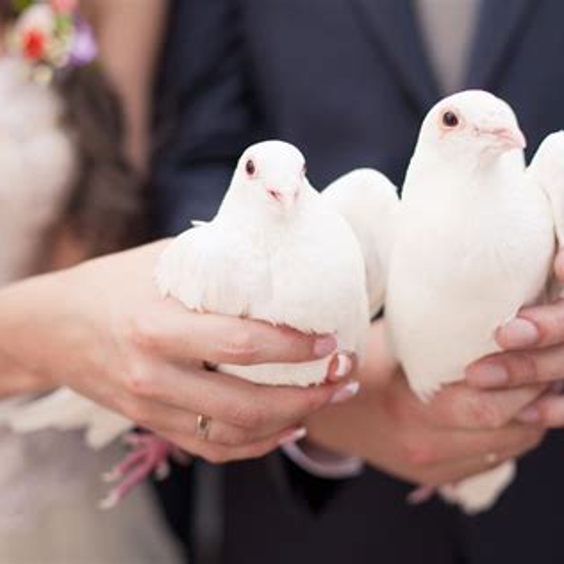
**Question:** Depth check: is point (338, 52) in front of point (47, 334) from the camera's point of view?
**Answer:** no

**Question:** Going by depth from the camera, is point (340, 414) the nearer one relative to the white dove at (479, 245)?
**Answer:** no

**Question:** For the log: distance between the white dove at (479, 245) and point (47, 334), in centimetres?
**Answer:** 25.9

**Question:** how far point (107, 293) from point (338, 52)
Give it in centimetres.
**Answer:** 32.3

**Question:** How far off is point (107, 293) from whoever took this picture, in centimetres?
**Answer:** 76.0

